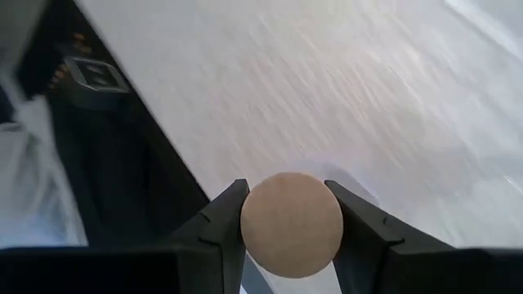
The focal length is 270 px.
Do you know how wide the tan round-faced block is? Use centimeters.
Answer:
approx. 2.9 centimetres
Camera distance of the tan round-faced block? Use centimeters.
Answer:
approx. 7.5 centimetres
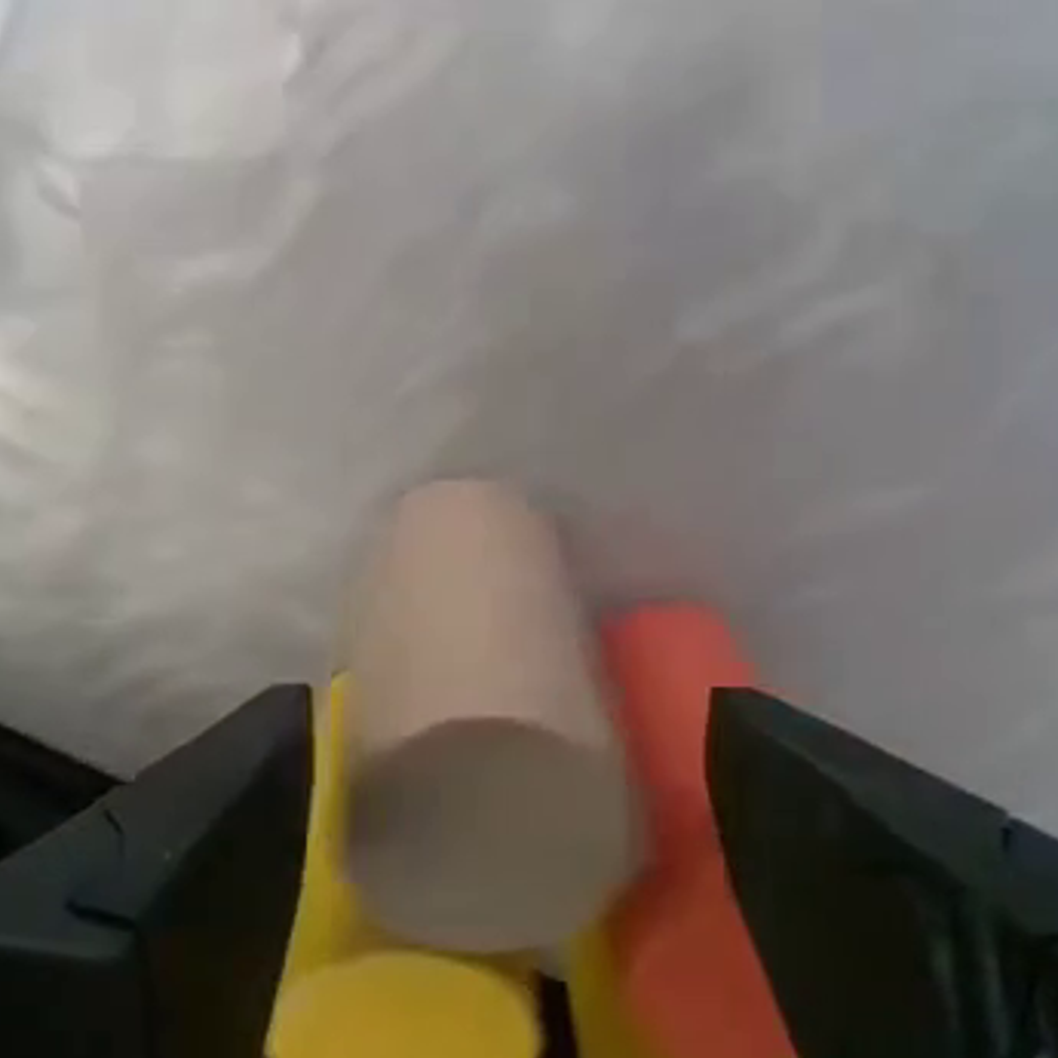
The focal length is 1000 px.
Do you know how wide the tan cylinder near (492, 832) is? Use centimeters.
Answer:
approx. 2.6 centimetres
Camera distance of the tan cylinder near (492, 832)? Use centimeters.
Answer:
approx. 9.8 centimetres
